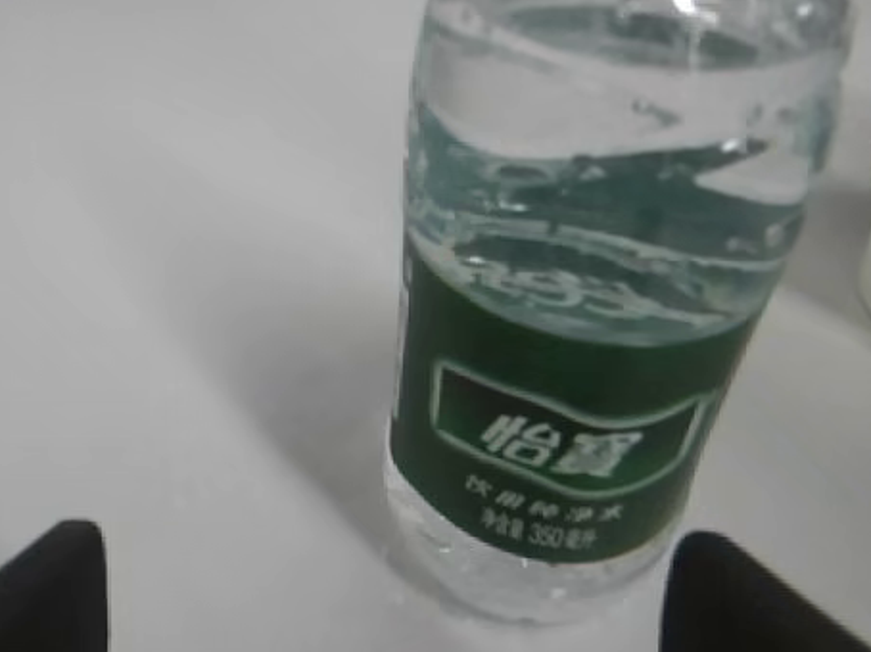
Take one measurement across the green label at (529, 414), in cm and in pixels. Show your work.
True size ~ 4.6 cm
Endpoints: (398, 384), (699, 453)
Apparent size = sqrt((699 - 398)**2 + (453 - 384)**2) = 309 px
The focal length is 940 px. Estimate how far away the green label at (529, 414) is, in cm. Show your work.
Depth = focal length * true size / apparent size = 940 * 4.6 / 309 = 14.0 cm
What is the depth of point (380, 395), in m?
0.213
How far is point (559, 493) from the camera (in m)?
0.138
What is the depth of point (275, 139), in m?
0.296
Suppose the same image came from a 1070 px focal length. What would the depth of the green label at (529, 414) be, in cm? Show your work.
Depth = focal length * true size / apparent size = 1070 * 4.6 / 309 = 15.9 cm
